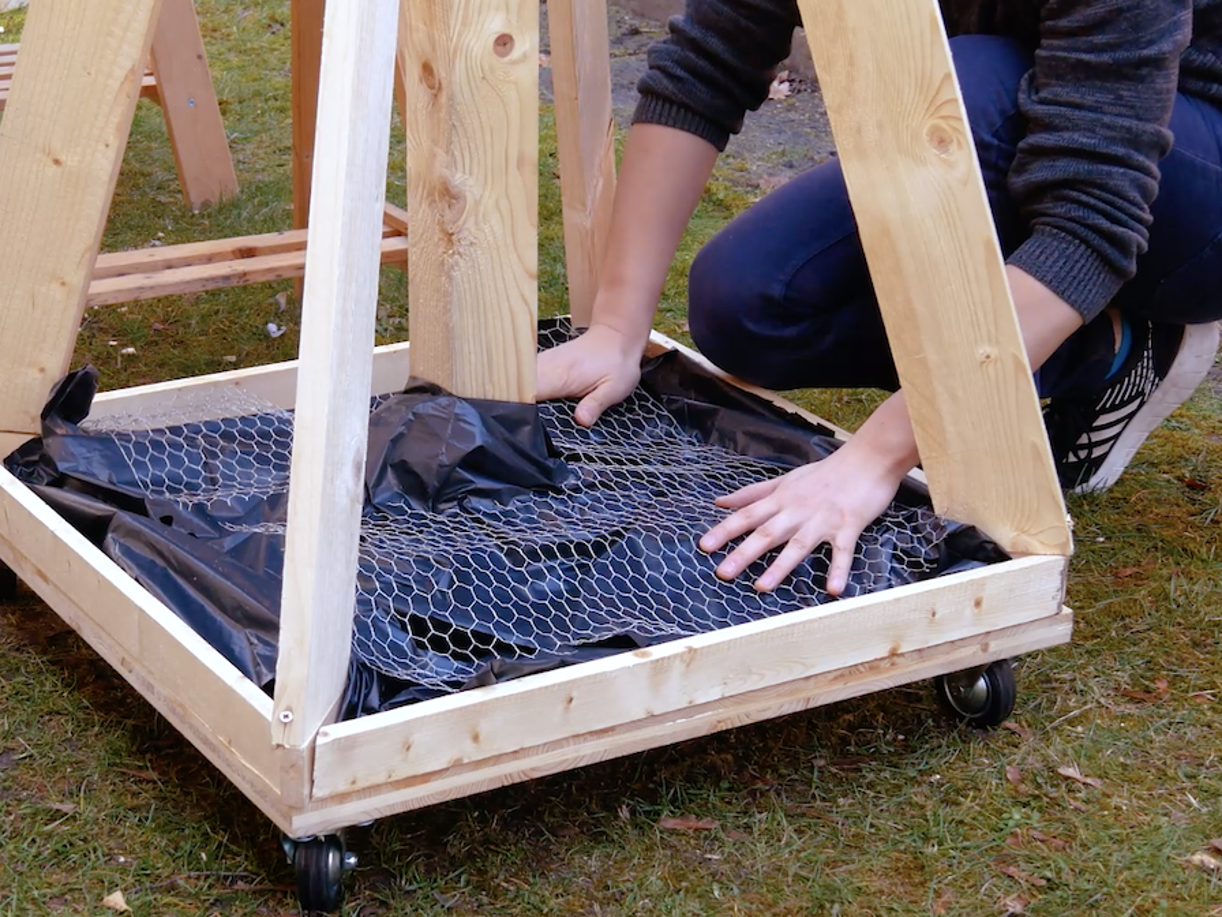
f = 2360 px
distance camera the sneaker near (1128, 403)
(in meters) Answer: 2.11 m
The crumpled plastic liner near (480, 511) vs the wooden plank near (686, 722), which is nearer the lens? Answer: the wooden plank
Work out how far the wooden base frame near (488, 712) is from the camera's viewpoint. (in meters) Answer: 1.52 m
what depth is the point at (1120, 333) at
(in meters) Answer: 2.04 m
Does the gap between the lens and the point at (1086, 167) exceed 3 m? Return a boolean. Answer: false
What is the depth value of the point at (643, 676) in meters? Answer: 1.57 m
How far is the sneaker near (1128, 403) to the wooden plank near (686, 722) in meters? Answer: 0.71 m
